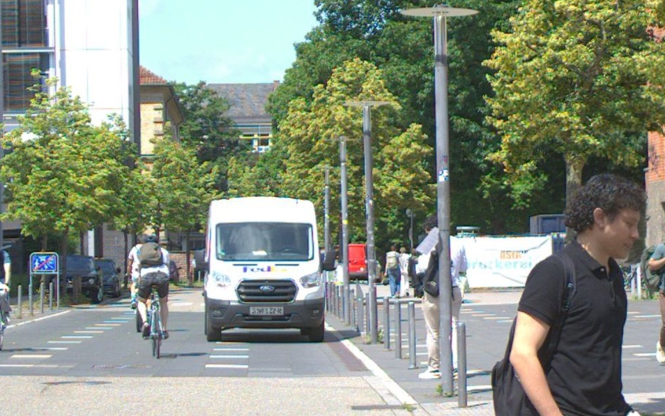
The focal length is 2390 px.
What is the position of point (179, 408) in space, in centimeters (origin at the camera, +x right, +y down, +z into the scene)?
(-144, 187, 2234)

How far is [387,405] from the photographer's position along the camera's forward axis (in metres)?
23.0

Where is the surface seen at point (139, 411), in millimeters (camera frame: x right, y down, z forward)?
(-1786, 1859, 21970)

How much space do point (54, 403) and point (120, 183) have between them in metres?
54.0

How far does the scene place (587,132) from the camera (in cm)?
1883

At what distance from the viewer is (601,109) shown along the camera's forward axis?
18867mm

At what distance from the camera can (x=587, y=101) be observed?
1919 cm

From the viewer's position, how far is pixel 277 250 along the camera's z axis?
133 feet

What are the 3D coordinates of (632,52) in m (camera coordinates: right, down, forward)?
(2.33, -1.20, 18.63)

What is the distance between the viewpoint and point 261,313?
3947 cm

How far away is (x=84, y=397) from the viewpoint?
79.7 ft

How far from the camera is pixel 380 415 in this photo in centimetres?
2155

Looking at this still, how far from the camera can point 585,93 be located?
19359 mm
